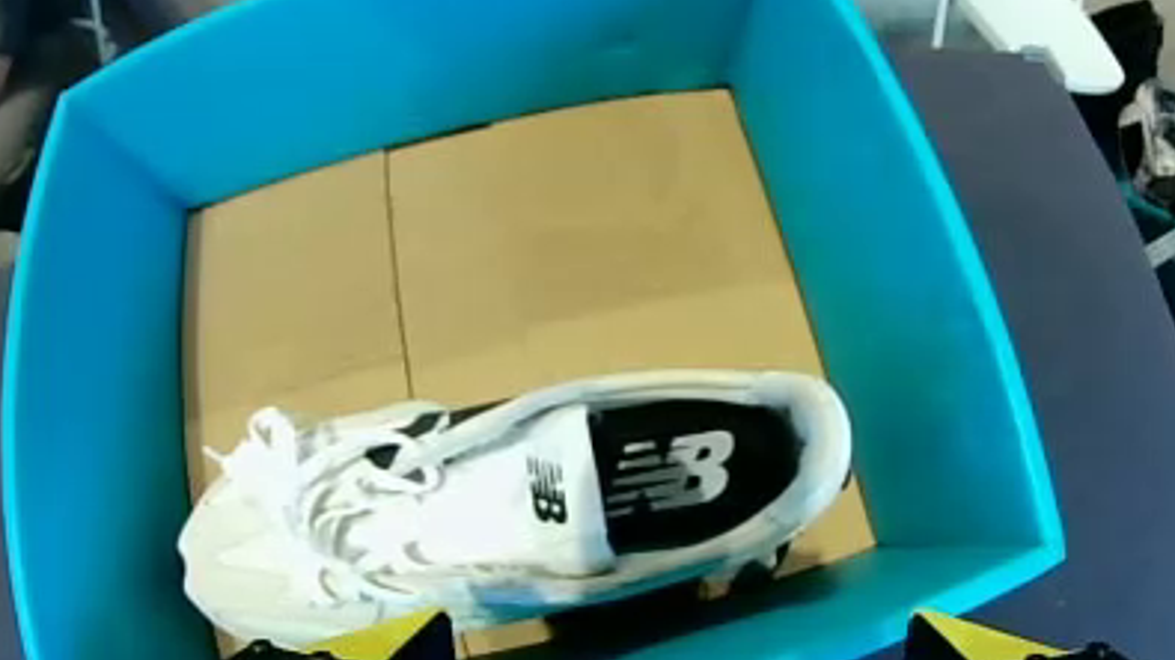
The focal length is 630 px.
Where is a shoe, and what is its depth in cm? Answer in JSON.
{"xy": [590, 492], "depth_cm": 18.7}
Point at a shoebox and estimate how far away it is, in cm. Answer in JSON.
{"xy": [763, 212], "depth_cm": 34.0}
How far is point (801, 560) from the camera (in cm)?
29.7
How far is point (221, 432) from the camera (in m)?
0.27
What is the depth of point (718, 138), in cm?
34.7
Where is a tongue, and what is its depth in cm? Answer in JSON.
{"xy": [516, 506], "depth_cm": 19.0}
